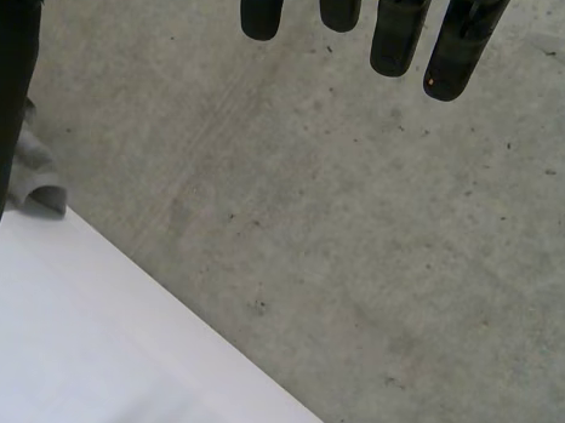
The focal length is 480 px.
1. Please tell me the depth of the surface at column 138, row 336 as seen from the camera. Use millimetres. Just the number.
558
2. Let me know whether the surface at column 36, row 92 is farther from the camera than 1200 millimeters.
No.
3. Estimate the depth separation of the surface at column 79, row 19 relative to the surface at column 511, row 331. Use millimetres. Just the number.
113
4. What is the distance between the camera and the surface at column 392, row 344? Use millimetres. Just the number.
664
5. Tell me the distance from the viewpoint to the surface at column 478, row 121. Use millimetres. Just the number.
635
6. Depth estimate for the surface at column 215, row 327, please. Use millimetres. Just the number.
713
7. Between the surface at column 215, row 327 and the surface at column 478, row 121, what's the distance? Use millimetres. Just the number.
463
